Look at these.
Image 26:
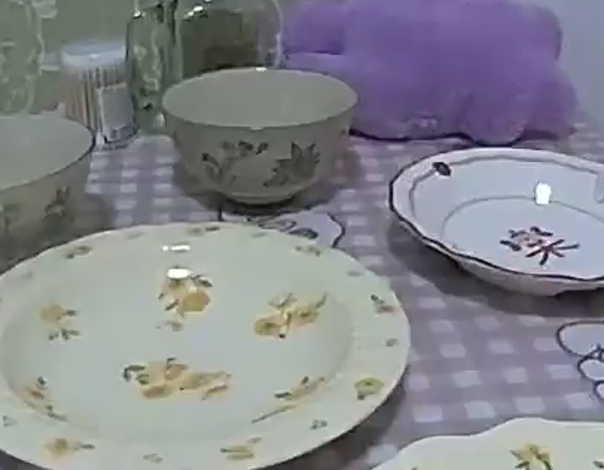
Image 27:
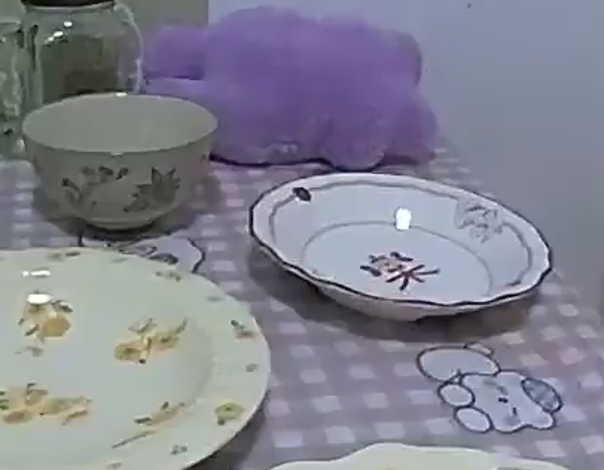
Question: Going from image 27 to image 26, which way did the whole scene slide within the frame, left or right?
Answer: right

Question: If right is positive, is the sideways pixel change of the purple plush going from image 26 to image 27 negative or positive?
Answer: negative

